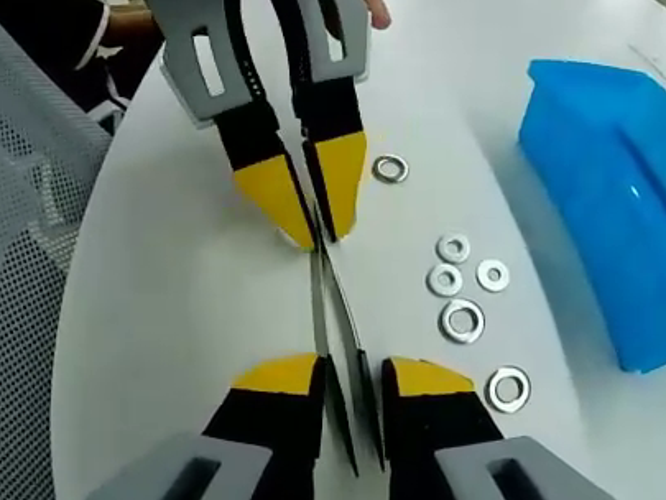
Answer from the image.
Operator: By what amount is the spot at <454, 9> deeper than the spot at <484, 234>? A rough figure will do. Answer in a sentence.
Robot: The spot at <454, 9> sits 13cm further back.
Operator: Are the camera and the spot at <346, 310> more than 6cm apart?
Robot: Yes.
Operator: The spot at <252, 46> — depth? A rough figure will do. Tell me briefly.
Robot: Roughly 26cm from the viewpoint.
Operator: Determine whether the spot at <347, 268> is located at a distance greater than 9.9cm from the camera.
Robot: Yes.
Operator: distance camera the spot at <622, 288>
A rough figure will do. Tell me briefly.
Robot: Roughly 11cm from the viewpoint.
